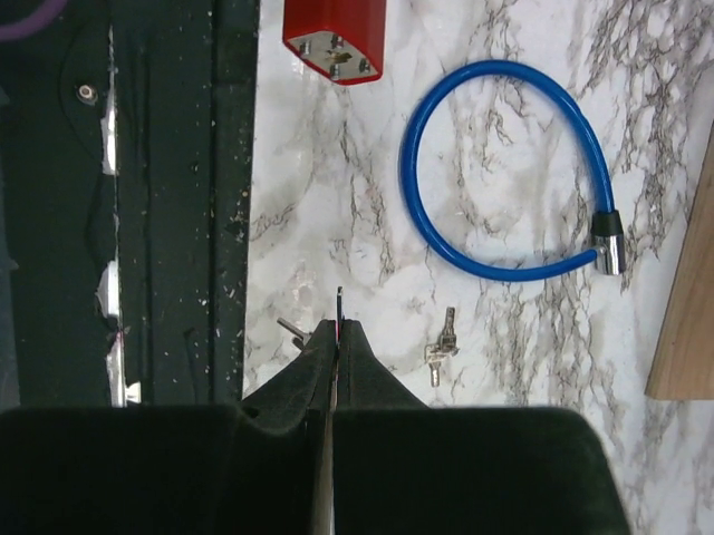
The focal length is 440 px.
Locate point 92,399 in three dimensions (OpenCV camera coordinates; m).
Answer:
(-0.190, 0.092, 0.308)

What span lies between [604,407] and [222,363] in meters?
0.404

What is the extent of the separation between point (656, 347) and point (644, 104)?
0.854 ft

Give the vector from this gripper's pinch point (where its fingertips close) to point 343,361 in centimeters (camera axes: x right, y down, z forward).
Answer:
(0.2, 0.2, -4.7)

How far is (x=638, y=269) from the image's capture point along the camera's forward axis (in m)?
0.453

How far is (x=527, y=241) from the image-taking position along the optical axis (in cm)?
40.2

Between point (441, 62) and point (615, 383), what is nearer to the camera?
point (441, 62)

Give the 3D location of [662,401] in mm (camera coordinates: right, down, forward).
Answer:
(351, 153, 502)

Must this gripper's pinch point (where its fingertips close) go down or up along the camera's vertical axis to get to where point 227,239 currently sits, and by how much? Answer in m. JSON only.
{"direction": "up", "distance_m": 0.042}

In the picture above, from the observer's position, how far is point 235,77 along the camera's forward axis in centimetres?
30.7

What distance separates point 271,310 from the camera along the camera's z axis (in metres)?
0.339

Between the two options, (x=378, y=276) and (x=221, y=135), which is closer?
(x=221, y=135)

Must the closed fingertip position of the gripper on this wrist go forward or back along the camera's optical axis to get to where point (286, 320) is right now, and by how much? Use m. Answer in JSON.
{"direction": "forward", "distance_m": 0.195}

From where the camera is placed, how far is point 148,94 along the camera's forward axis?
0.942 ft

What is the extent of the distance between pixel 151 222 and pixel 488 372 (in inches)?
12.49

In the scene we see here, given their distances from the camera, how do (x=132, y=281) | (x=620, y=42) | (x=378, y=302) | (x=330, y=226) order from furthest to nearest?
1. (x=620, y=42)
2. (x=378, y=302)
3. (x=330, y=226)
4. (x=132, y=281)

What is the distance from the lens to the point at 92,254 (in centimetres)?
29.1

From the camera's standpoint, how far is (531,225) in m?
0.400

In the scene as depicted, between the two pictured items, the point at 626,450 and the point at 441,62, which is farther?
the point at 626,450

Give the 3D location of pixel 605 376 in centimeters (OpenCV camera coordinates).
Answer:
(26.3, 11.4, 46.6)

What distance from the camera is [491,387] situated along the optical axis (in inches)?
16.51

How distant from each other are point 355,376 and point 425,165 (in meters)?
0.291

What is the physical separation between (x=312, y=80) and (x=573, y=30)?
9.45 inches

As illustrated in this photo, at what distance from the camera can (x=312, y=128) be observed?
324 millimetres

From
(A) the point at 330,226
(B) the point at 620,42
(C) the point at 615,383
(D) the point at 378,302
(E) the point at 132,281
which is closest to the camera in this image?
(E) the point at 132,281

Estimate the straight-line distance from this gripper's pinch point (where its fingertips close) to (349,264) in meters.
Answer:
0.205

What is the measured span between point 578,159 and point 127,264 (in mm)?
391
